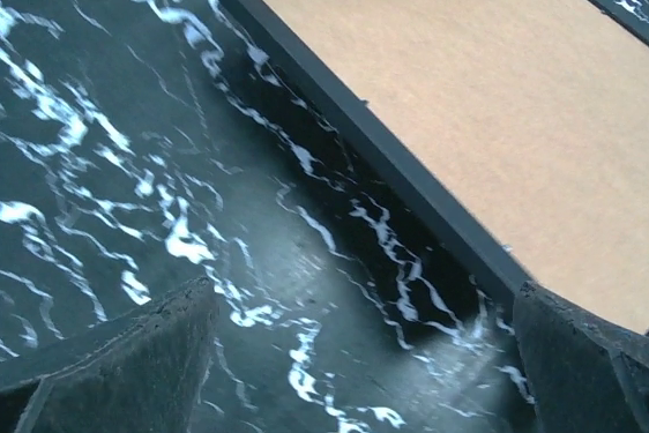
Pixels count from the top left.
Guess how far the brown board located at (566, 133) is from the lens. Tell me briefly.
The depth is 32.2 cm.
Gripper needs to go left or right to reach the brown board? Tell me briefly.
Confirmed: right.
